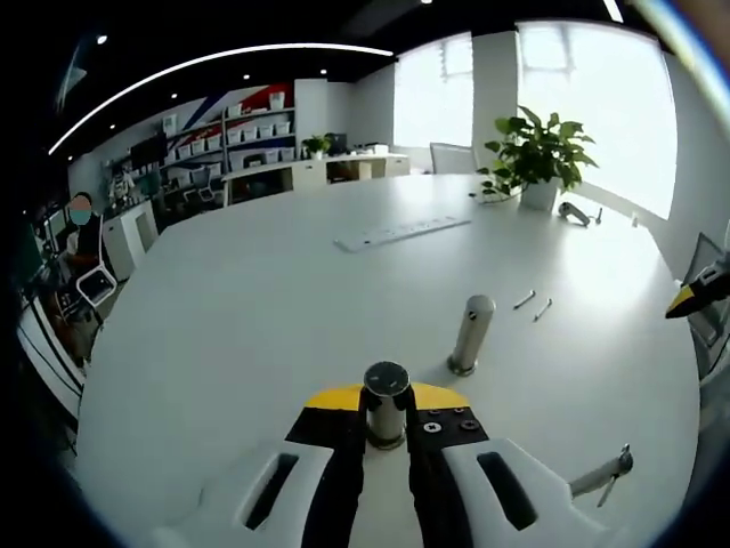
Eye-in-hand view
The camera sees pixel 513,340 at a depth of 20.6 cm.
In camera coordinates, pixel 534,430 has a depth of 12.5 cm.
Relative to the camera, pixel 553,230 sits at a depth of 50.5 cm.
